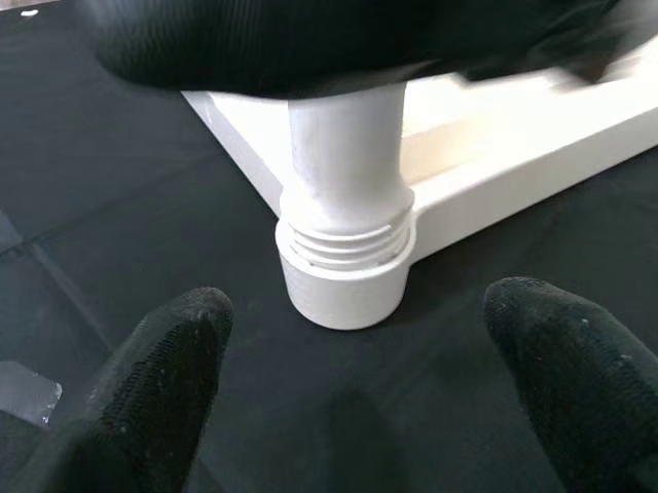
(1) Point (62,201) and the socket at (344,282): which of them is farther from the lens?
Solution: point (62,201)
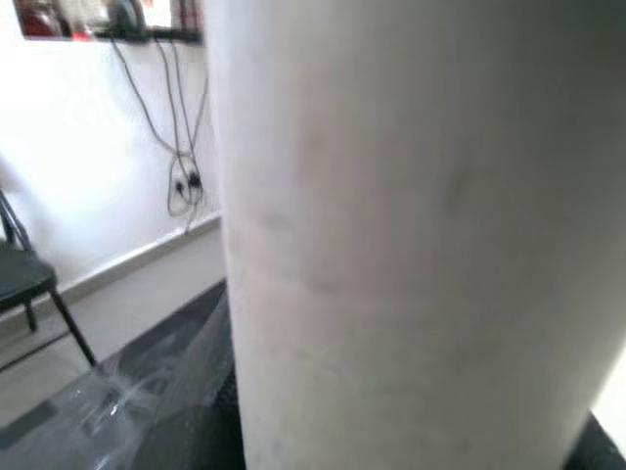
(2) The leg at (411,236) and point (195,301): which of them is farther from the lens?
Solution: point (195,301)
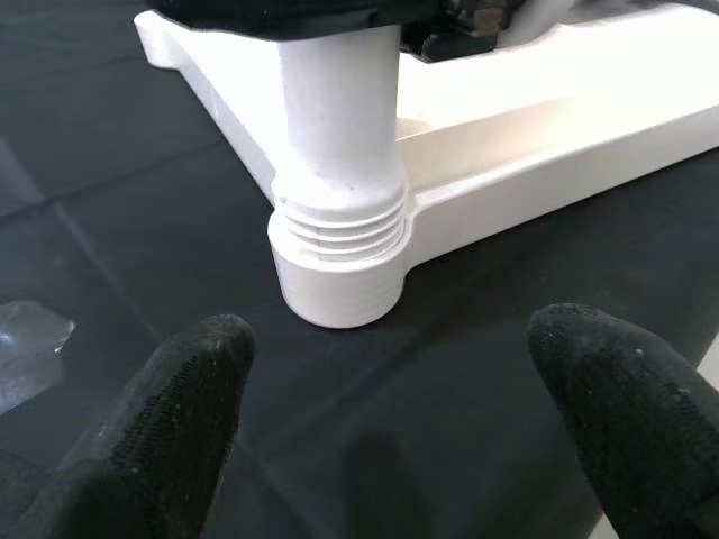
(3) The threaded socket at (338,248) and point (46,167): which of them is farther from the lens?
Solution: point (46,167)
